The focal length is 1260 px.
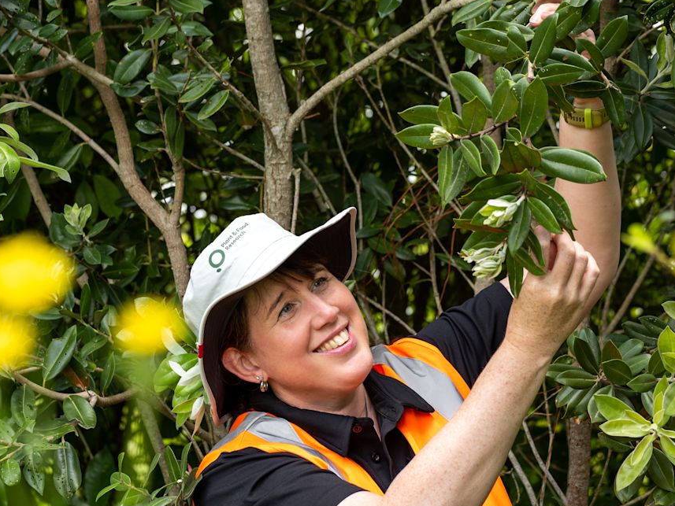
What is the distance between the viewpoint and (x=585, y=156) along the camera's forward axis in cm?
152

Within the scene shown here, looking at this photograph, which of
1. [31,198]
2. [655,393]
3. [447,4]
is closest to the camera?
[655,393]

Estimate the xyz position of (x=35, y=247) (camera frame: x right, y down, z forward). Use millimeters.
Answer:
(-607, -11, 2537)

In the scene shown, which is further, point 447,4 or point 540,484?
point 540,484

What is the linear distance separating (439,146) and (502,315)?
27.2 inches

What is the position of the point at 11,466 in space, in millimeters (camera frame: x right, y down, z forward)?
(-561, 367, 2147)

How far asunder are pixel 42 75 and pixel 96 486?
35.0 inches

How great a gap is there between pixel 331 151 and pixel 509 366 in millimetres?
1478

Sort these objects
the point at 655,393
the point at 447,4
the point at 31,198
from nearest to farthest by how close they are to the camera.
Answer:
the point at 655,393, the point at 447,4, the point at 31,198

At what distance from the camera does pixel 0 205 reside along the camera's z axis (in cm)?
221

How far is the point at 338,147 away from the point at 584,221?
3.40 ft

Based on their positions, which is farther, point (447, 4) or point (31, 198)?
point (31, 198)

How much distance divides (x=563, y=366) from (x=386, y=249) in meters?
0.85

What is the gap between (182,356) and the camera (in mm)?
2162

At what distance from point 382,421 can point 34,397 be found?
0.67 metres

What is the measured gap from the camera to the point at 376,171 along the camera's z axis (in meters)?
2.95

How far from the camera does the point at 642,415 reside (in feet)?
6.16

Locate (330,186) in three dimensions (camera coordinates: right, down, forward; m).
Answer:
(-0.02, -0.15, 2.84)

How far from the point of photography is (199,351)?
6.37 feet

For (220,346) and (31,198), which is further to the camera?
(31,198)

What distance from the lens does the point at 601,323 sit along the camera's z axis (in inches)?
97.9

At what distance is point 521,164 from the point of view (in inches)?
58.8

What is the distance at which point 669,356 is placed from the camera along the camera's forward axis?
5.57ft
